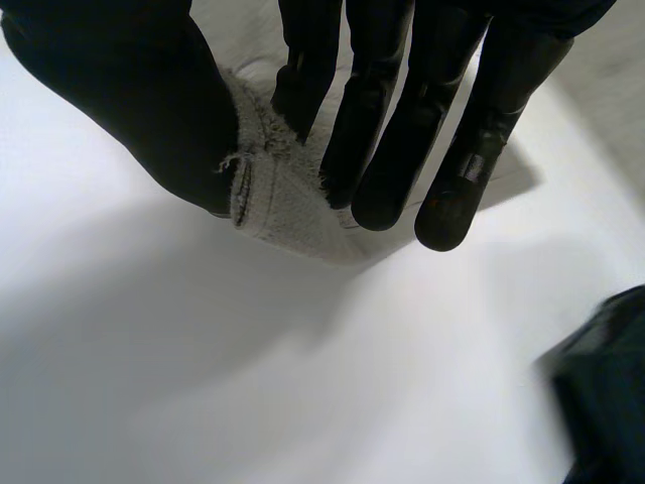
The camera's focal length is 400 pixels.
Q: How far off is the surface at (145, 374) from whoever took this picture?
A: 145 millimetres.
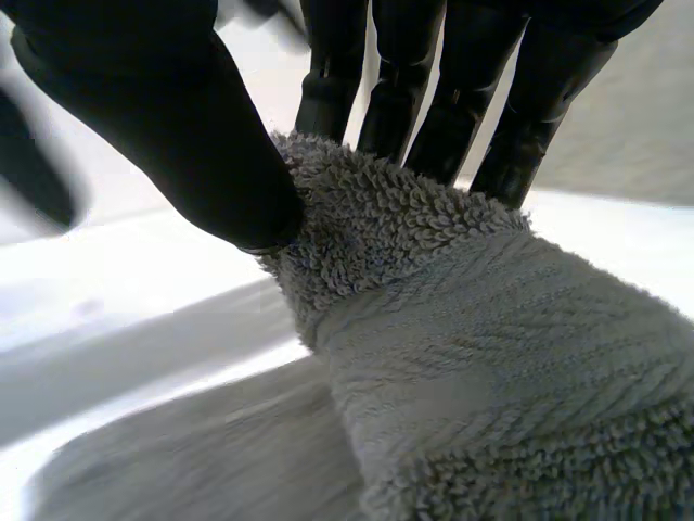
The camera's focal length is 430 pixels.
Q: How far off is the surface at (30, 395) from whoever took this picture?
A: 237 millimetres.
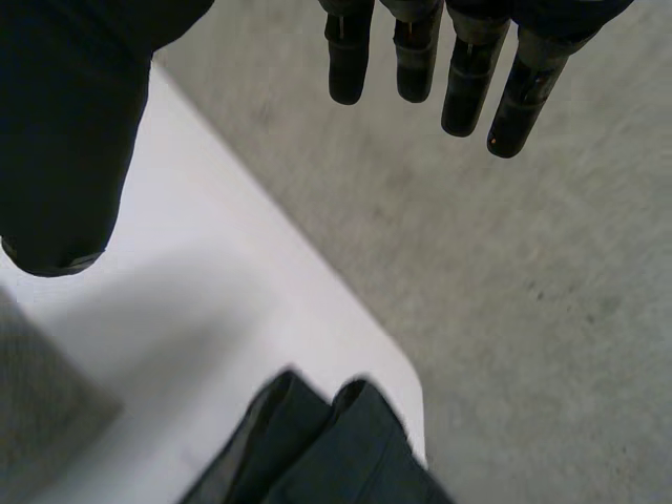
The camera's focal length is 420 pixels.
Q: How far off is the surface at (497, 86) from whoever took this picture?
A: 497 millimetres.
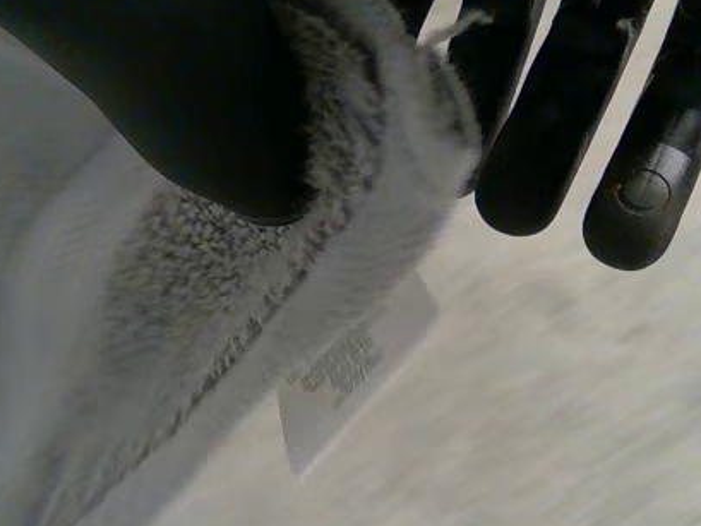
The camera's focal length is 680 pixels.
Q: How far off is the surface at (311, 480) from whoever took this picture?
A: 516 millimetres.
